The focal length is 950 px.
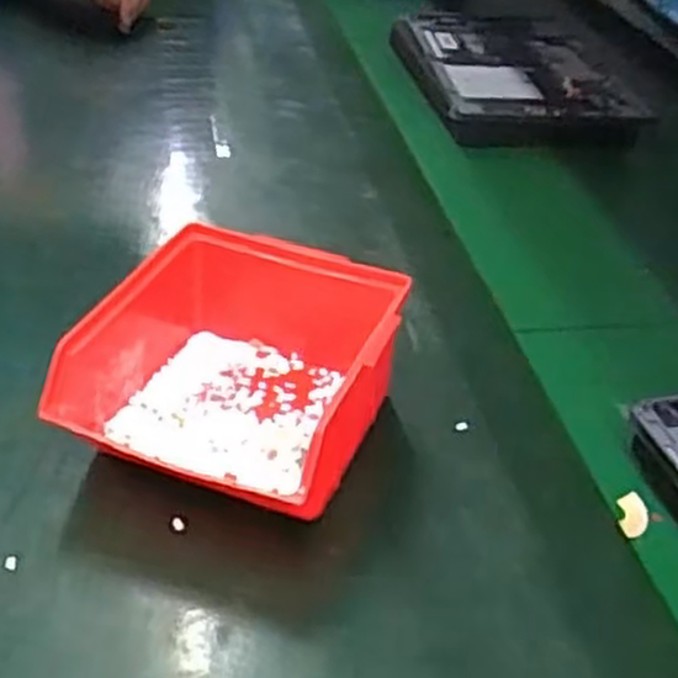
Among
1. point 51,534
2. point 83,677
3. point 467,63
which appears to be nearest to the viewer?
point 83,677

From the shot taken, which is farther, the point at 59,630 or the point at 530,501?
the point at 530,501

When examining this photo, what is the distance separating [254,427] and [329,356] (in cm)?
6.9

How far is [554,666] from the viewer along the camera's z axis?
360 mm

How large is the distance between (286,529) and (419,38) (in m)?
0.631

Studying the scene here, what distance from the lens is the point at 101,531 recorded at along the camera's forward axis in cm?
39.4

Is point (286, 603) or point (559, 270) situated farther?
point (559, 270)

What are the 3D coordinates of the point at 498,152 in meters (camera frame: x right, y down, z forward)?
(0.129, -0.151, 0.755)

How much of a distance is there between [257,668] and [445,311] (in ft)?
0.812

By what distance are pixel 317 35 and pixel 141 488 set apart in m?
0.606

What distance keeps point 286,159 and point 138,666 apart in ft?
1.404

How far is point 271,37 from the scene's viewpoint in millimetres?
890

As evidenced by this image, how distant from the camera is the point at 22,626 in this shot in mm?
358

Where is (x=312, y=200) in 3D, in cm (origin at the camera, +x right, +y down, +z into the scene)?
(-1.8, -9.5, 64.4)

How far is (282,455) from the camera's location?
42.3cm

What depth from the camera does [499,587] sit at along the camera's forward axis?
387mm

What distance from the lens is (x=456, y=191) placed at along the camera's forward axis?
67.6cm

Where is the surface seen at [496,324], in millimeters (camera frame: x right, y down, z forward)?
(91, -9, 548)

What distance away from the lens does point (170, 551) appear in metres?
0.390

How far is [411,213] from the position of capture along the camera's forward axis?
24.91 inches

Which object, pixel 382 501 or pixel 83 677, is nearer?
pixel 83 677

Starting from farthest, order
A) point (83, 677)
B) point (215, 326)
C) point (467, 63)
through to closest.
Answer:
point (467, 63) > point (215, 326) > point (83, 677)

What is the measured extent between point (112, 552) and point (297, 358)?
145 millimetres
